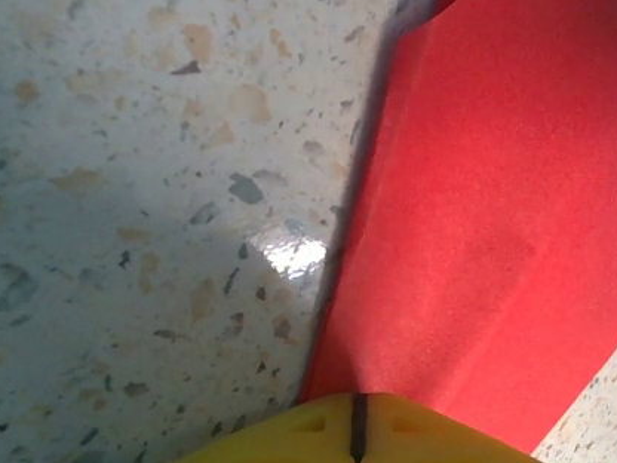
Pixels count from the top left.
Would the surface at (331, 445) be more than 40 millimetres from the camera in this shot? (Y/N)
Y
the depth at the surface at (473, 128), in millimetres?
It's about 87 millimetres away.
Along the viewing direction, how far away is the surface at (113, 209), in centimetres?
6.5 centimetres from the camera.
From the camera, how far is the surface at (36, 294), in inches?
Its depth is about 2.5 inches.
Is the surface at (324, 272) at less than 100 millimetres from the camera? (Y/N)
Y
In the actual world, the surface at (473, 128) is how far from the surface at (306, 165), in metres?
roughly 0.029 metres
